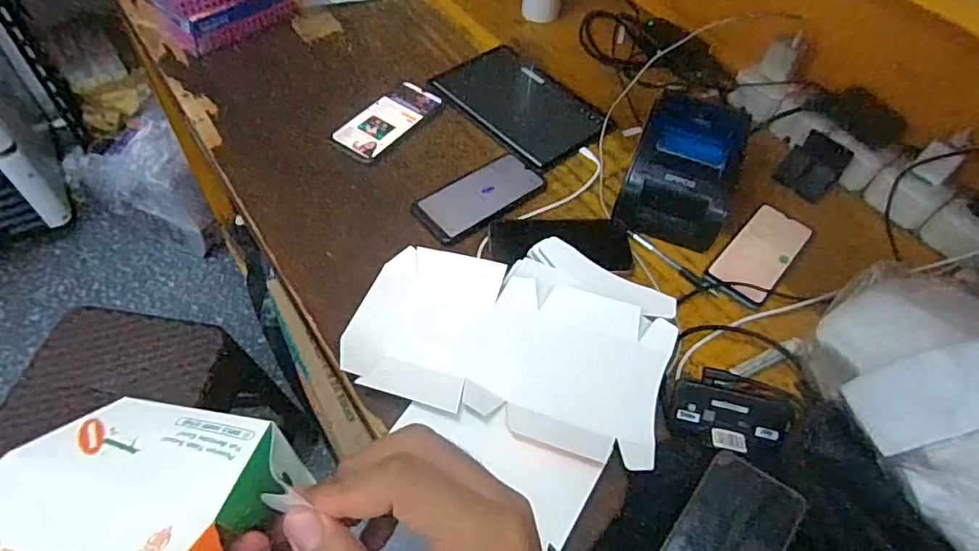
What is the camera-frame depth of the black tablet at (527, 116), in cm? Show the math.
Opposite edges: (457, 64), (578, 150)
Physical size across the line of sight ≈ 22.0 cm
Size in the image = sqrt((578 - 457)^2 + (150 - 64)^2) = 148 px
Focal length ≈ 570 px
Distance = focal length * physical size / size in the image = 570 * 22.0 / 148 = 84.7 cm
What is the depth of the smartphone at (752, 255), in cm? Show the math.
Opposite edges: (786, 214), (730, 294)
Physical size across the line of sight ≈ 12.1 cm
Size in the image = sqrt((786 - 730)^2 + (294 - 214)^2) = 98 px
Distance = focal length * physical size / size in the image = 570 * 12.1 / 98 = 70.4 cm
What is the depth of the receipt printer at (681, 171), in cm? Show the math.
Opposite edges: (706, 99), (660, 240)
Physical size across the line of sight ≈ 18.3 cm
Size in the image = sqrt((706 - 660)^2 + (240 - 99)^2) = 148 px
Distance = focal length * physical size / size in the image = 570 * 18.3 / 148 = 70.5 cm
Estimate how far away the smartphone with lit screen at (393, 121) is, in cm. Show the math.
Opposite edges: (346, 151), (426, 91)
Physical size across the line of sight ≈ 13.9 cm
Size in the image = sqrt((426 - 346)^2 + (151 - 91)^2) = 100 px
Distance = focal length * physical size / size in the image = 570 * 13.9 / 100 = 79.2 cm
